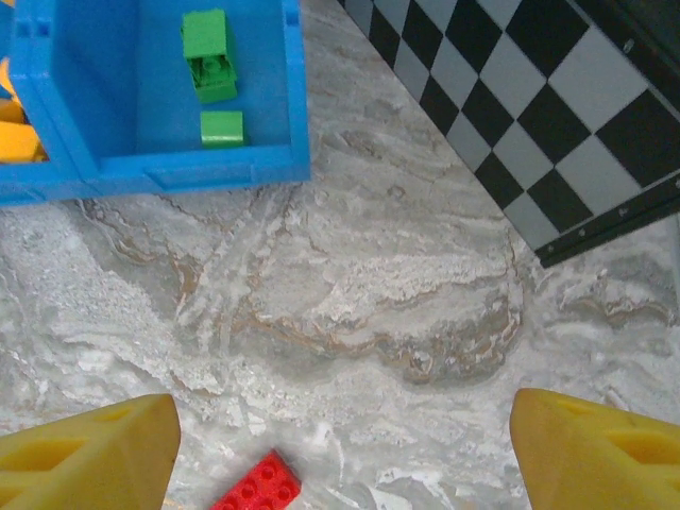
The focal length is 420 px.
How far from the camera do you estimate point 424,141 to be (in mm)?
356

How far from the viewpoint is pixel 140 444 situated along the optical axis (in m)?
0.078

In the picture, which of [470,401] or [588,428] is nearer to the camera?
[588,428]

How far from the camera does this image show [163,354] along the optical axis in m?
0.299

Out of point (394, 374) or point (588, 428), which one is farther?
point (394, 374)

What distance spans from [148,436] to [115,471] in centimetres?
1.1

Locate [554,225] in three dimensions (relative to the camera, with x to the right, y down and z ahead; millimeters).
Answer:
(153, -21, 297)

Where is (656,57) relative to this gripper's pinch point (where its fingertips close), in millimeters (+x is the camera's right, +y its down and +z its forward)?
(136, -122, 86)

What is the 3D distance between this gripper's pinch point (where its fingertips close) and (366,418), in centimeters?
21.9

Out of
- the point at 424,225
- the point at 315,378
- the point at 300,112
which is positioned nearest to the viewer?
the point at 300,112

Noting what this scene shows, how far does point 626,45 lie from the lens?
0.188 m

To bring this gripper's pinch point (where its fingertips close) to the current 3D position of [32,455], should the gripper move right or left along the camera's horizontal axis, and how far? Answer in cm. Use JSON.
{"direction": "left", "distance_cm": 5.4}

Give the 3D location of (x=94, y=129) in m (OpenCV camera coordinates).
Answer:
(-0.163, -0.083, 0.271)

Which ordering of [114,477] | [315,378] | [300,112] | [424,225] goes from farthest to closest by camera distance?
1. [424,225]
2. [315,378]
3. [300,112]
4. [114,477]

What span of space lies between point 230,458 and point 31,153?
259 millimetres

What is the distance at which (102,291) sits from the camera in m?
0.308

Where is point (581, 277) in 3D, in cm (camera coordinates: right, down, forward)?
(19.4, 1.8, 33.2)

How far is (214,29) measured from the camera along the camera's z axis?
0.305 meters

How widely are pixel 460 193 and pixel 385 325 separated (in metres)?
0.128

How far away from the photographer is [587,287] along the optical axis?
1.083 feet

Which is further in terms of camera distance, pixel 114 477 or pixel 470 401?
pixel 470 401

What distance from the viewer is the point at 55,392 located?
289 mm

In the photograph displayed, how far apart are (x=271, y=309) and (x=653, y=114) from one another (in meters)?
0.256

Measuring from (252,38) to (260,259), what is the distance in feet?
0.665

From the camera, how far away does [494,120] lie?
0.290 m

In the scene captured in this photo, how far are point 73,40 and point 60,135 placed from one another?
0.061 metres

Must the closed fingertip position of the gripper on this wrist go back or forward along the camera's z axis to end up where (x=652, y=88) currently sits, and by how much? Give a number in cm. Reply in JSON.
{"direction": "forward", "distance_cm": 9.4}
